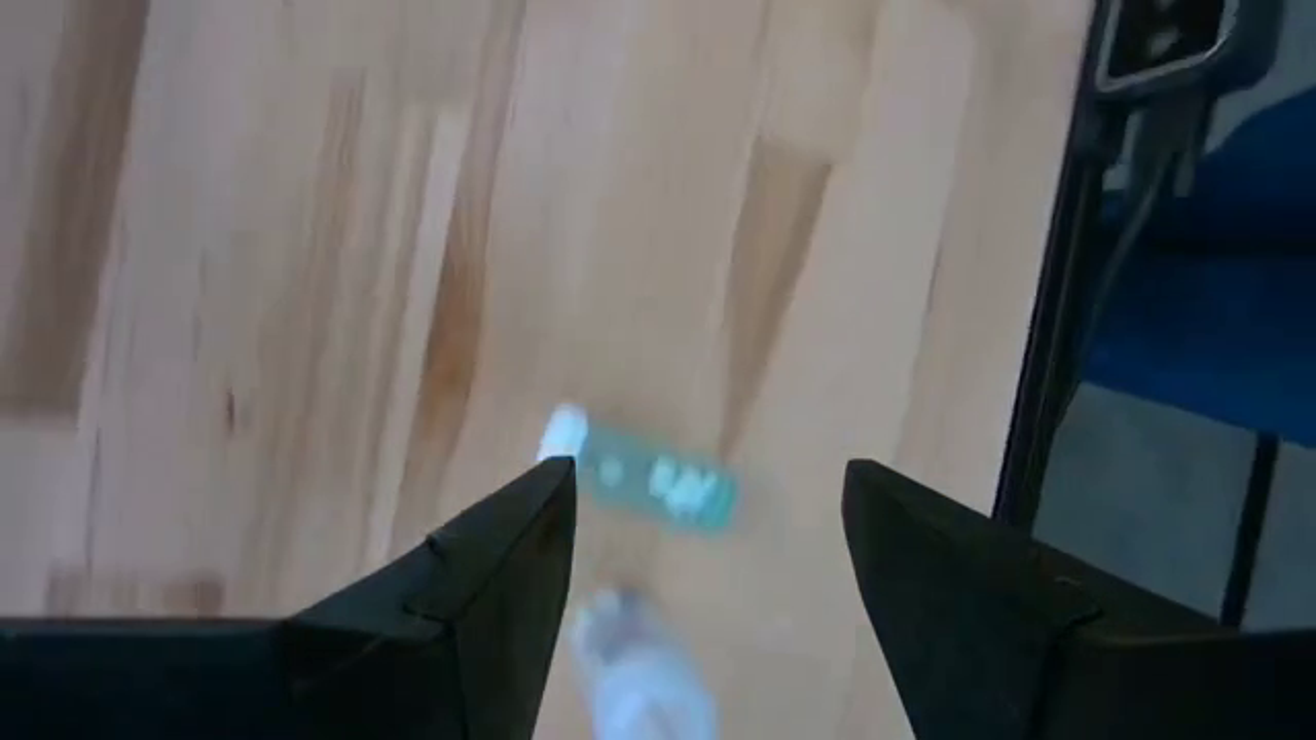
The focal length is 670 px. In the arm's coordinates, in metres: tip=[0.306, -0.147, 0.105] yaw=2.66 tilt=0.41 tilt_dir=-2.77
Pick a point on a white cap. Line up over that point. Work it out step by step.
White cap: at (568, 422)
Going straight down, the gripper lands at: (596, 417)
Gap right in the image ≈ -0.009 m
Gap up in the image ≈ -0.002 m
Image right, in the arm's axes = (cos(yaw), sin(yaw)) = (cos(2.66), sin(2.66)) = (-0.886, 0.463)
Image up, in the arm's axes = (-sin(yaw), cos(yaw)) = (-0.463, -0.886)
Move = gap right * image right + gap up * image up = -0.009 * (-0.886, 0.463) + (-0.002) * (-0.463, -0.886) = (0.009, -0.002) m
New position = tip + move = (0.306, -0.147) + (0.009, -0.002) = (0.315, -0.149) m
Length of the move = sqrt(0.009^2 + (-0.002)^2) = 0.009 m
Lined up already (within 0.02 m)? 0.009 < 0.02, so yes
